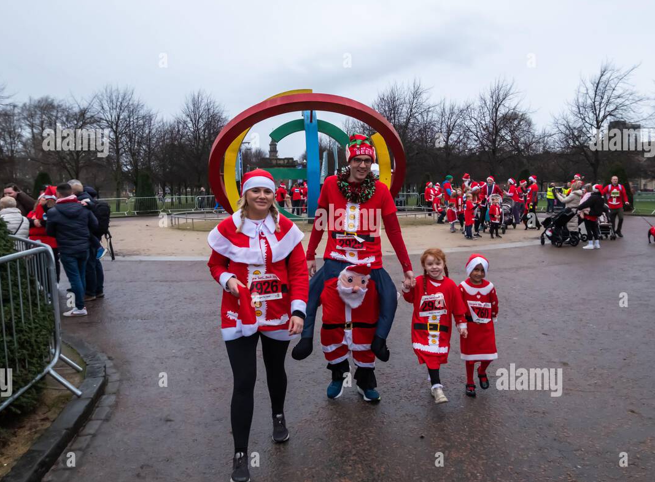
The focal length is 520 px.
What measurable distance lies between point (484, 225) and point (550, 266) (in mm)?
7874

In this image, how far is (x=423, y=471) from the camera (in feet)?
10.7

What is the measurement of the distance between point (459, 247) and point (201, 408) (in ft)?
39.7

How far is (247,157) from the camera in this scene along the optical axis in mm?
74825

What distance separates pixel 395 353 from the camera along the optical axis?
18.7 ft

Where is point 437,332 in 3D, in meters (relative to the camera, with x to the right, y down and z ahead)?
(0.93, 0.77, 4.40)

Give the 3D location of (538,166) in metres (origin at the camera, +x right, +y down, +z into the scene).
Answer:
(18.66, -6.56, 45.75)

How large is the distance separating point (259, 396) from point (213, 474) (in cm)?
126

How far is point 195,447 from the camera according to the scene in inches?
144

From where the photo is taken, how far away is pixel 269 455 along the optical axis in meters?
3.51

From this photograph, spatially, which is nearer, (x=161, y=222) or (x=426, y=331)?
(x=426, y=331)

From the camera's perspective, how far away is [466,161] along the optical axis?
43.2m

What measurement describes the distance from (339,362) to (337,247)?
1021 millimetres

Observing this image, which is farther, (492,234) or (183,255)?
(492,234)

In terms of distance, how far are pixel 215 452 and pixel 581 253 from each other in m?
12.6

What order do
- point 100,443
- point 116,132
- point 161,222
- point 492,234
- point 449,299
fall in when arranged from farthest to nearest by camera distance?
point 116,132, point 161,222, point 492,234, point 449,299, point 100,443

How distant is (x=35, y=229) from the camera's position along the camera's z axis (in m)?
9.03

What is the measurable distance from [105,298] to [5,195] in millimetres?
2883

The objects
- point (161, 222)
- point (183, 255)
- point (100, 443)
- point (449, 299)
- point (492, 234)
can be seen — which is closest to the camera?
point (100, 443)

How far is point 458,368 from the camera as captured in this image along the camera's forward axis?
521 centimetres

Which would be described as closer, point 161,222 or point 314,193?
point 314,193

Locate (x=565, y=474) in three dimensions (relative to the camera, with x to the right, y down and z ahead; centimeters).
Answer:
(147, 144, 316)

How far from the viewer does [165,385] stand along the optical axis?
4914 millimetres
